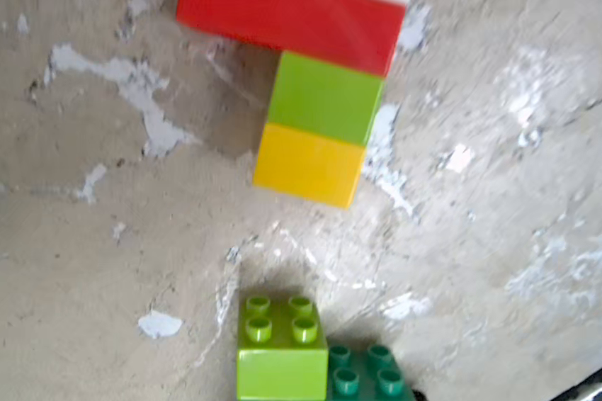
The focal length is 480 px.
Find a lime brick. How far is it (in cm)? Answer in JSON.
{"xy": [283, 345], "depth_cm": 16.7}
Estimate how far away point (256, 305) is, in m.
0.183
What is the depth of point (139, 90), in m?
0.172
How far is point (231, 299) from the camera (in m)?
0.193
